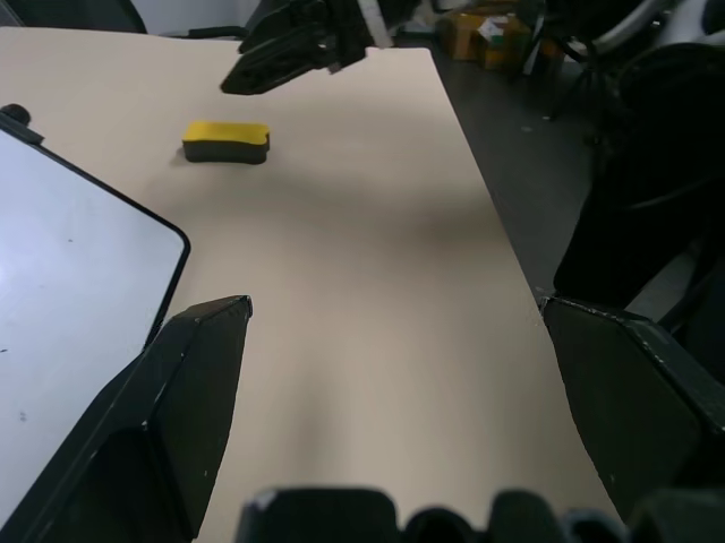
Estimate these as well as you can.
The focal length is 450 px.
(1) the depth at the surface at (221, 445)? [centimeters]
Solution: 8 centimeters
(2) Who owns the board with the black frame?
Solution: I can't tell from the photo.
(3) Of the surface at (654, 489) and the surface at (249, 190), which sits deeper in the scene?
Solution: the surface at (249, 190)
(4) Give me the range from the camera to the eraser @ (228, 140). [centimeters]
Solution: 36 centimeters
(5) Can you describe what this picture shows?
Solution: A pale table holds a yellow and dark grey eraser and part of a black-framed whiteboard, with my black gripper jaws in front, another dark gripper-like device at the top, and cardboard boxes on the floor behind.
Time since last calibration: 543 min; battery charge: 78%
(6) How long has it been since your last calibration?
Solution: 543 minutes.
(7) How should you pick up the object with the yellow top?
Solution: Close the jaws gently on its two long sides and lift it straight up.
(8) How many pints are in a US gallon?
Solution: There are 8 US pints in a US gallon.
